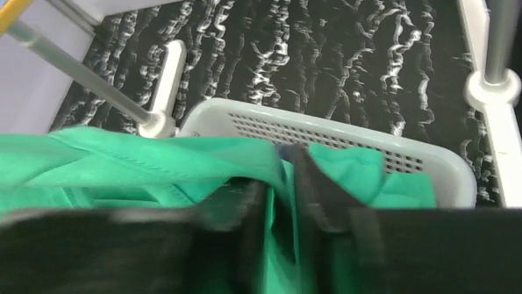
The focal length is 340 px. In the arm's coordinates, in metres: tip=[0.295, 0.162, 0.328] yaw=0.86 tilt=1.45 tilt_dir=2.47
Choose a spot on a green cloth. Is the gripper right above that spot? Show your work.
Green cloth: at (175, 164)
Where the gripper would land: (383, 259)
Offset right in the picture ~ -0.022 m
Offset up in the picture ~ -0.018 m, after correcting for the viewing angle (in raw pixels, the point is above the landing spot)
Picture right, in the arm's axes = (cos(yaw), sin(yaw)) = (cos(0.86), sin(0.86)) = (0.652, 0.758)
Picture up, in the arm's axes = (-sin(yaw), cos(yaw)) = (-0.758, 0.652)
Move = offset right * picture right + offset up * picture up = -0.022 * (0.652, 0.758) + (-0.018) * (-0.758, 0.652) = (-0.001, -0.028) m
New position = tip + move = (0.295, 0.162) + (-0.001, -0.028) = (0.294, 0.134) m
Length of the move = sqrt((-0.001)**2 + (-0.028)**2) = 0.028 m
Lined up (within 0.02 m)? 0.028 >= 0.02, so no
